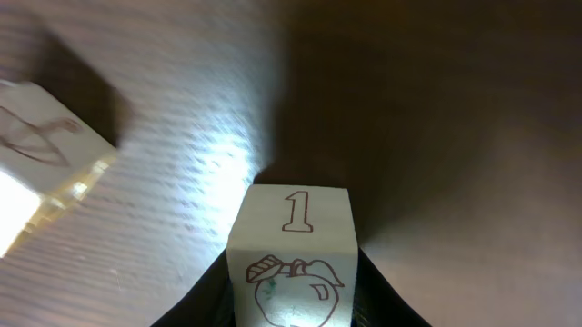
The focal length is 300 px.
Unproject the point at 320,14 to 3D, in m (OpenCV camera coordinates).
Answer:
(0.008, -0.036, 0.072)

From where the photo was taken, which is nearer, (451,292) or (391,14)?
(391,14)

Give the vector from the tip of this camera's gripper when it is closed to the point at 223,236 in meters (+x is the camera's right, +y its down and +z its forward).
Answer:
(-0.023, -0.008, 0.010)

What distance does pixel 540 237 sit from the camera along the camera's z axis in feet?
0.30

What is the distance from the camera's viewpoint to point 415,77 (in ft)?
0.25

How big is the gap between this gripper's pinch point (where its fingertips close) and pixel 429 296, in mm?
54

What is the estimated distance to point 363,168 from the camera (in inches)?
3.45

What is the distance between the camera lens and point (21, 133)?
0.07m

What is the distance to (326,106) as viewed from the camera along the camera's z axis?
81 mm

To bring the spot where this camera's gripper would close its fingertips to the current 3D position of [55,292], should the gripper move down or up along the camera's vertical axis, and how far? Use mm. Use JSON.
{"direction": "down", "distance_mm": 23}

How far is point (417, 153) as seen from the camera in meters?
0.08

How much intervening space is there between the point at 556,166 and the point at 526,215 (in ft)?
0.06

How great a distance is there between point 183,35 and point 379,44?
5.1 centimetres

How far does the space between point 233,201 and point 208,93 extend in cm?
3.6

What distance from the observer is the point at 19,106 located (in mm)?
77

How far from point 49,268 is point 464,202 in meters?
0.16

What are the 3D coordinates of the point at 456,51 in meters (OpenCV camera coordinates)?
(0.041, -0.027, 0.072)

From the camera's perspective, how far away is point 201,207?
100mm

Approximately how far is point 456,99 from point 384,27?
2.7 centimetres

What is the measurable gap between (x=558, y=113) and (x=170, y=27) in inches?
4.06

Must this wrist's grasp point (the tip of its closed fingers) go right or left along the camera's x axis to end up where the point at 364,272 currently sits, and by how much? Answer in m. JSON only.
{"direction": "right", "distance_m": 0.019}

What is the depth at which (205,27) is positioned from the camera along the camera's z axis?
0.08 m

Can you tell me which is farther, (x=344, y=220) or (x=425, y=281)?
(x=425, y=281)

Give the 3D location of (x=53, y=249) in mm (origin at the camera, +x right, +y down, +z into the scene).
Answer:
(-94, 35, 117)

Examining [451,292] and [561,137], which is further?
[451,292]
